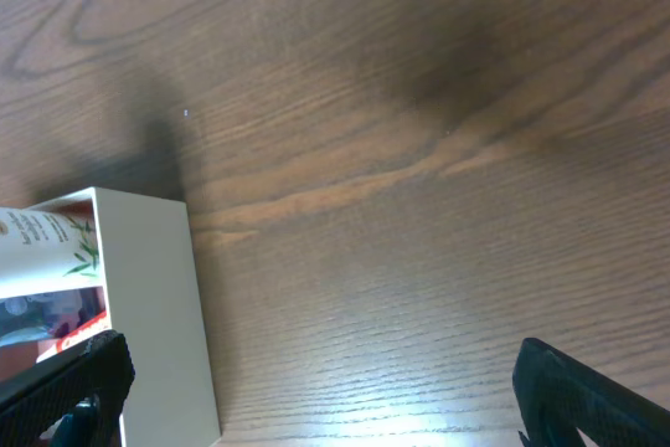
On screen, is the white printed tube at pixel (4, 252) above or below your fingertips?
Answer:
The white printed tube at pixel (4, 252) appears above the fingertips in the photo.
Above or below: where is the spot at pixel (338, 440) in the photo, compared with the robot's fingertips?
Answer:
The spot at pixel (338, 440) appears below the robot's fingertips in the photo.
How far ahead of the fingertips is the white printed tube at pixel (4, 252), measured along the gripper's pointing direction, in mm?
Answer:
Close to 116 mm.
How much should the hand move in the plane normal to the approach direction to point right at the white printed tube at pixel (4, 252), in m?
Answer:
Shift 0.169 m to the left and 0.033 m down.
